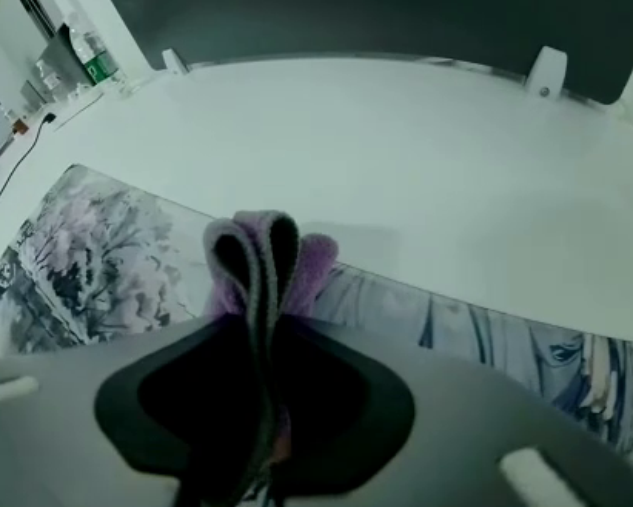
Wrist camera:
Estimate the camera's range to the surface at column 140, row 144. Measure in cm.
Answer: 22.9 centimeters.
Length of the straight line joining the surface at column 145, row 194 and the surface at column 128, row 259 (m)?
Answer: 0.073 meters.
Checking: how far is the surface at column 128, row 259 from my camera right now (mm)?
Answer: 156 millimeters.
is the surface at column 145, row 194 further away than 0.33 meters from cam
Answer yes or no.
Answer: No.
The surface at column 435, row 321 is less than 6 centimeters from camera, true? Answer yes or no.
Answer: No.
